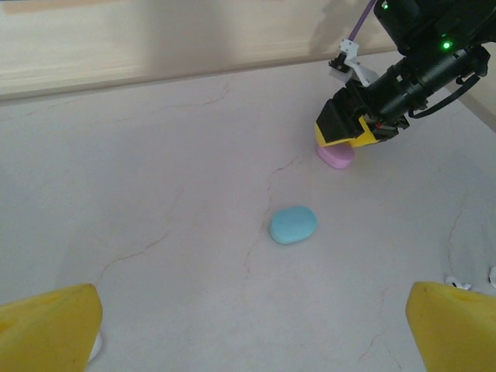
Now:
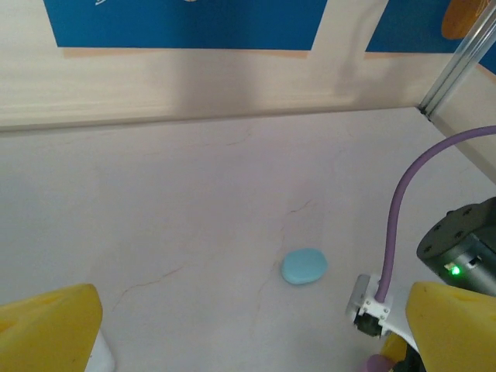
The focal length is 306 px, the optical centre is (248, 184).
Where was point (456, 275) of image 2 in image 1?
moved
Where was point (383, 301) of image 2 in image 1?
moved
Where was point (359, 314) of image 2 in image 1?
moved
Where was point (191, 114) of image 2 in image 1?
[163, 73]
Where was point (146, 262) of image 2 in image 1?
[127, 234]
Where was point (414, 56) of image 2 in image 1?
out of view
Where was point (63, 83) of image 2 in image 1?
[11, 44]
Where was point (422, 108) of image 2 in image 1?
hidden
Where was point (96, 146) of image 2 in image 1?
[61, 116]
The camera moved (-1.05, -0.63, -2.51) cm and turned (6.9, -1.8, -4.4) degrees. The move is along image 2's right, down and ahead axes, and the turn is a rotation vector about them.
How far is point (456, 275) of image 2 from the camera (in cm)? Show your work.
In image 1: it moved, so can't triangulate
Depth by eye ≈ 20.1 cm
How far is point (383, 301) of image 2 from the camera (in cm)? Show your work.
In image 1: it moved, so can't triangulate
Depth by eye ≈ 25.9 cm
